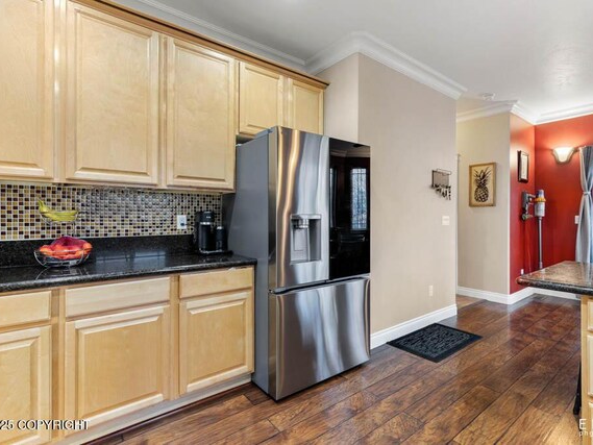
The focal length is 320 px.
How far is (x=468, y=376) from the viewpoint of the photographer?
2.36m

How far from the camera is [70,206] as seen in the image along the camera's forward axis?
84.8 inches

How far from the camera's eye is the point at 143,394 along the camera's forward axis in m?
1.86

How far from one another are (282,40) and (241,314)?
7.56 feet

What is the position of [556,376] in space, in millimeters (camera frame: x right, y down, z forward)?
(1959, 1164, 2336)

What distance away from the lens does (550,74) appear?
133 inches

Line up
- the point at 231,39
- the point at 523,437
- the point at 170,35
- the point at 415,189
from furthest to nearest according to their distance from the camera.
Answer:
the point at 415,189, the point at 231,39, the point at 170,35, the point at 523,437

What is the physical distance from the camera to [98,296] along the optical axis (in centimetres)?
171

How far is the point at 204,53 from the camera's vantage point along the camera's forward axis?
7.54 feet

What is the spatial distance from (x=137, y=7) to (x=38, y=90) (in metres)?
1.03

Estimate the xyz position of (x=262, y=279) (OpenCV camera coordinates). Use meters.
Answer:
(-0.23, 0.39, 2.20)

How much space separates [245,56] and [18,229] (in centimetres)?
192

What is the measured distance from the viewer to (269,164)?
2.14 m

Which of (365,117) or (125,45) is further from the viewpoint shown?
(365,117)

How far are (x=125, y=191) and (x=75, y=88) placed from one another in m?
0.73

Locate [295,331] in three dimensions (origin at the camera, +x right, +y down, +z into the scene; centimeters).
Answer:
(0, 74, 215)

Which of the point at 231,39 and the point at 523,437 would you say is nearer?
the point at 523,437

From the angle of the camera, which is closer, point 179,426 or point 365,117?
point 179,426

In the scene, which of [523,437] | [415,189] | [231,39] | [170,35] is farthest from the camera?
[415,189]

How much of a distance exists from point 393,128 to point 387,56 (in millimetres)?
652

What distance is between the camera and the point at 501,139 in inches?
170

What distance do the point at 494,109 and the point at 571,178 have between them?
1.54 metres

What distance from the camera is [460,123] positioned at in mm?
4801
